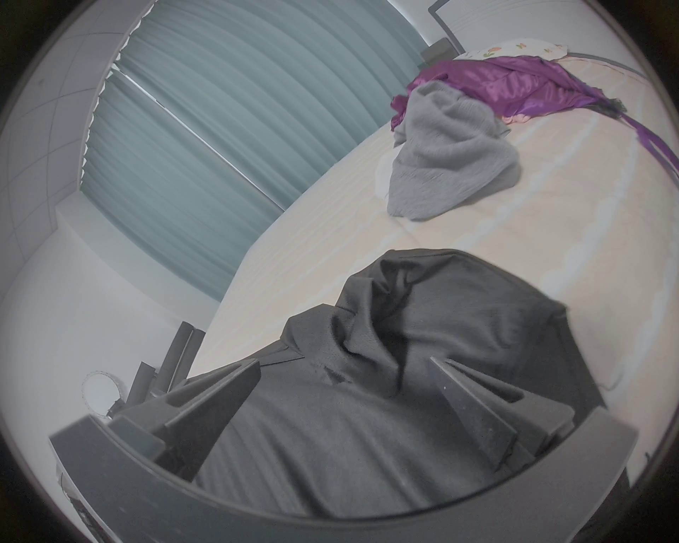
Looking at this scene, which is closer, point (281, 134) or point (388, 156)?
point (388, 156)

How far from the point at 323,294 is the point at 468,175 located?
226 millimetres

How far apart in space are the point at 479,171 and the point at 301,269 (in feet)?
1.063

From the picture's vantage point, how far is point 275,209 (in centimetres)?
146.4

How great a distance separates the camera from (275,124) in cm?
103.8

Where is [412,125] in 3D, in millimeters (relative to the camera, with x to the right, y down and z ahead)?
(82, -164, 164)

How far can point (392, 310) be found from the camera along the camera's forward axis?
15.0 cm

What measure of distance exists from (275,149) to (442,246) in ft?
4.728

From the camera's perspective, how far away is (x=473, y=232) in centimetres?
14.5

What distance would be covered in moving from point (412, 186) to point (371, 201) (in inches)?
5.21

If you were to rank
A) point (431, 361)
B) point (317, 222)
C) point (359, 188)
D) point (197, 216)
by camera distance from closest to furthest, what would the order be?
1. point (431, 361)
2. point (359, 188)
3. point (317, 222)
4. point (197, 216)

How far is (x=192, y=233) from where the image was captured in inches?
60.58

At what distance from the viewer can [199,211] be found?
1409 mm

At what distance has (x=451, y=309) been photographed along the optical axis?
0.384ft

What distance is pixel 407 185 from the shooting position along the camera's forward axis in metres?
0.207

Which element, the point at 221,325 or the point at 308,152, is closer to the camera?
the point at 221,325

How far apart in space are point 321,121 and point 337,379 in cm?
146.2

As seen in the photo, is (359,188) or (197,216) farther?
(197,216)

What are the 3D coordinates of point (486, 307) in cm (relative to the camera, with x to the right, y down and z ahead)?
(9.7, 2.4, 9.9)

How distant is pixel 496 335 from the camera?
0.086 m

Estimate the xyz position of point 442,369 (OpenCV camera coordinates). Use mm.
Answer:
(49, 47, 74)

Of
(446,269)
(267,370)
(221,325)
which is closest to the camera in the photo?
(446,269)

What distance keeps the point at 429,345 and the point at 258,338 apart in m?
0.303
